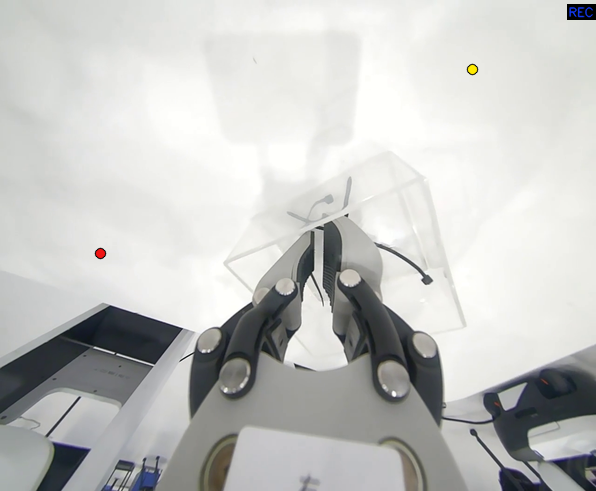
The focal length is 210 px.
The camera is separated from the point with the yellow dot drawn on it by 0.089m.
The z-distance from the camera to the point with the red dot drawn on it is 0.163m.
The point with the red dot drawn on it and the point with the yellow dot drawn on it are 0.263m apart.
